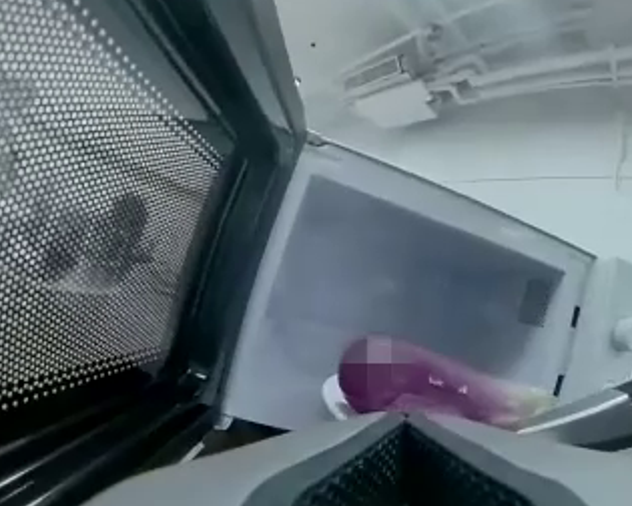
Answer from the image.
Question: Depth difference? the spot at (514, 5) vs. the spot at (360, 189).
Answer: about 145 cm

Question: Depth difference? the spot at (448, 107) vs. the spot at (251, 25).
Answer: about 265 cm

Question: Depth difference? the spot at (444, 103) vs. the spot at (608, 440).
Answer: about 255 cm

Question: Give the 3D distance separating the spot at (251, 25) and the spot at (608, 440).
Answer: about 25 cm

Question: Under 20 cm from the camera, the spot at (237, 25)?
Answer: yes

